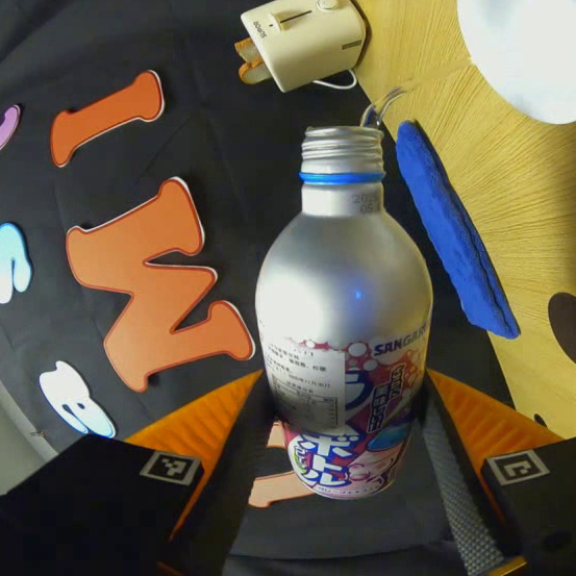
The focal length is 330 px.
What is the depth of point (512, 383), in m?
0.52
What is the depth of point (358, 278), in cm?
9.4
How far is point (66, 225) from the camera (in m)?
0.55
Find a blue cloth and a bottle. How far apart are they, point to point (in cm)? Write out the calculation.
Blue cloth: at (448, 223), depth ~ 46.6 cm
Bottle: at (342, 283), depth ~ 9.3 cm
Difference across the image ~ 16.4 cm
Depth difference = 46.6 - 9.3 = 37.3 cm
Distance = sqrt(difference across the image**2 + depth difference**2) = sqrt(16.4**2 + 37.3**2) = 40.7 cm
